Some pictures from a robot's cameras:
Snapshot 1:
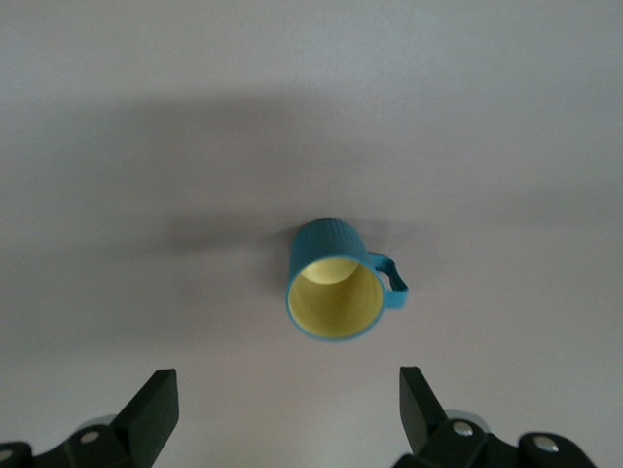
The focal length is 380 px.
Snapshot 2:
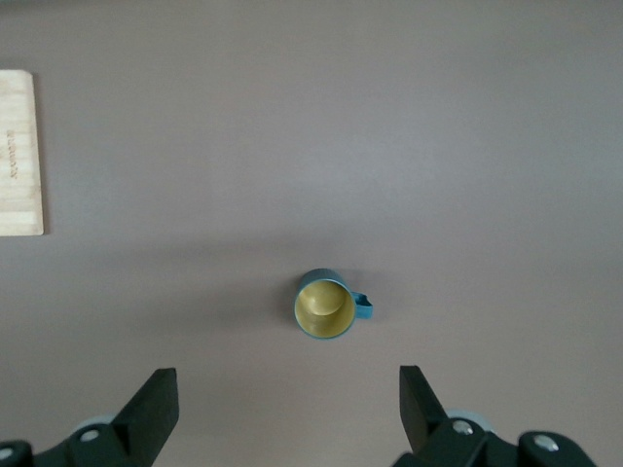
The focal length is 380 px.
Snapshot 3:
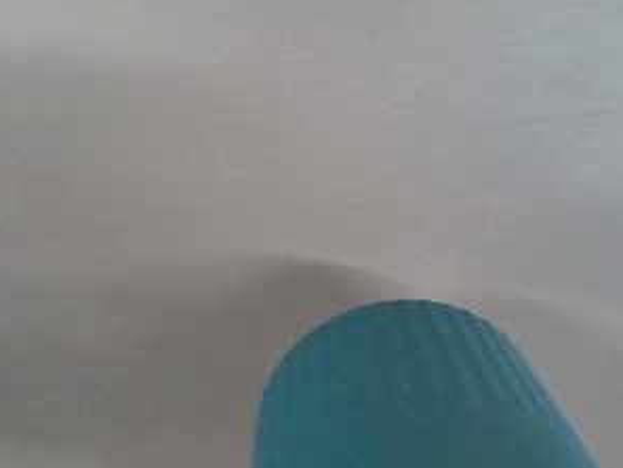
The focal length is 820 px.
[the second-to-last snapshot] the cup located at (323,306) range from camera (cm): 59
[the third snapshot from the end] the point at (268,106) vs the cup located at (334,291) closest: point at (268,106)
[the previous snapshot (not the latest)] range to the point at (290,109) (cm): 57
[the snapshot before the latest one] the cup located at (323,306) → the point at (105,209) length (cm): 37
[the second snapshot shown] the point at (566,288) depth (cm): 59
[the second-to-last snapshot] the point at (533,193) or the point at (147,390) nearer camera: point at (147,390)
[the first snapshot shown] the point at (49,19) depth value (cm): 31
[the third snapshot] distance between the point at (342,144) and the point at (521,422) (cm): 13
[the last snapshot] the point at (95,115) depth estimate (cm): 25
